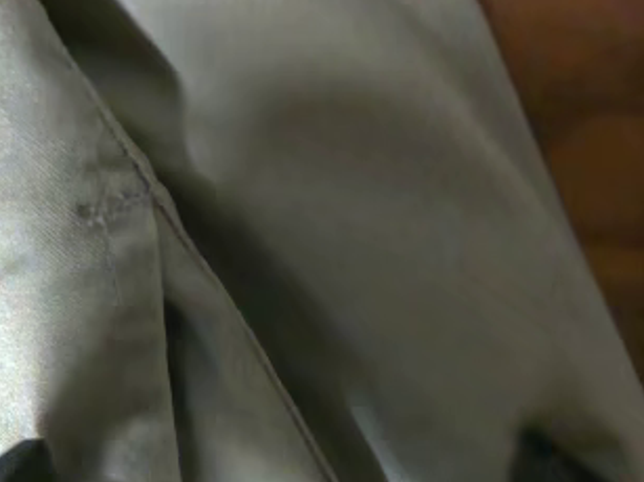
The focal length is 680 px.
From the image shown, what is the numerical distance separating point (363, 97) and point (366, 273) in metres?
0.025

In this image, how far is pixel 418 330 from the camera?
0.102m

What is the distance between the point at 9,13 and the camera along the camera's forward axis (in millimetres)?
93

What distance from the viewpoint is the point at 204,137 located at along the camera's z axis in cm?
9.8

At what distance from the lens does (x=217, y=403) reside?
0.101 metres

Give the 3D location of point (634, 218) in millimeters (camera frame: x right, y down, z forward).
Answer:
(46, -3, 103)

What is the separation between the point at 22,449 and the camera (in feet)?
0.278

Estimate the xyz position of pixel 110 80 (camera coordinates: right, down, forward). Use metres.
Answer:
(-0.031, -0.024, 0.098)

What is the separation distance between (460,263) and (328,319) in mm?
21

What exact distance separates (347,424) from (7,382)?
0.052 metres

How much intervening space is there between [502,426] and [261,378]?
1.47 inches

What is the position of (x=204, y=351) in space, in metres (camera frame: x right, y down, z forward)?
(-0.018, 0.016, 0.100)

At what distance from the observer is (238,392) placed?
101 mm

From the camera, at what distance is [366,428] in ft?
0.345

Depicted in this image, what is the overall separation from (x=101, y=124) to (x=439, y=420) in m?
0.067

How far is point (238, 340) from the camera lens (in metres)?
0.101

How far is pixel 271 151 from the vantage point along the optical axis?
9.8cm
